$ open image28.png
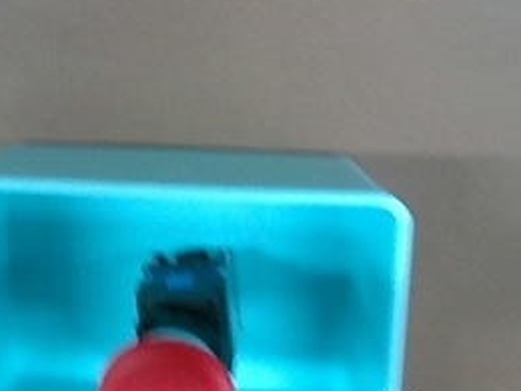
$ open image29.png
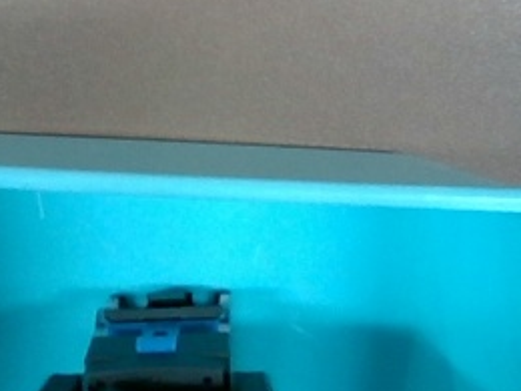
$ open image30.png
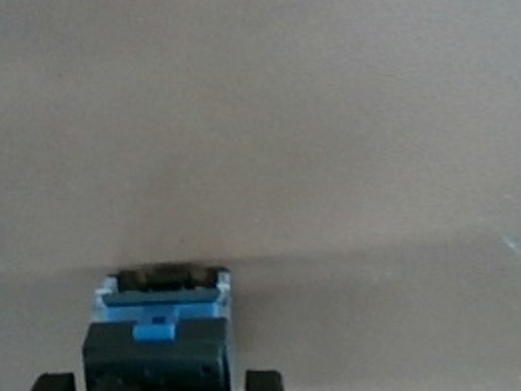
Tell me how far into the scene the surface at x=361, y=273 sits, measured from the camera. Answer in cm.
About 19.6 cm
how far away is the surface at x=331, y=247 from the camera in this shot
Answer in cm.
About 19.3 cm
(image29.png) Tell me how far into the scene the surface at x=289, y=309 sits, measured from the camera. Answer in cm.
About 19.4 cm
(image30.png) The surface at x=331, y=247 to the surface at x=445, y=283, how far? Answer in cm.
About 3.0 cm
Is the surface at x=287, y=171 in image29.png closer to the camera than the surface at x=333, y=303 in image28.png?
Yes
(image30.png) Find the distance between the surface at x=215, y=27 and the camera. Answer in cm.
About 16.9 cm
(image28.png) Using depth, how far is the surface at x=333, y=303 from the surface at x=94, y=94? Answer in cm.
About 11.6 cm
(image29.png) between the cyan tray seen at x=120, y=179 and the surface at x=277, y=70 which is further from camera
The surface at x=277, y=70
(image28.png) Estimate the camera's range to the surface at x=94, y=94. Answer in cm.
About 27.4 cm
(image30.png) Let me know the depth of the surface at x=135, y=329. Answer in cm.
About 16.7 cm
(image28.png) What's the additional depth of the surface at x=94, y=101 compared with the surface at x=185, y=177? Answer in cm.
About 3.7 cm
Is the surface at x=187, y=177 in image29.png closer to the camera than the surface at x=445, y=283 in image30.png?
Yes
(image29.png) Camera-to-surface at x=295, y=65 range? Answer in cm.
About 18.2 cm
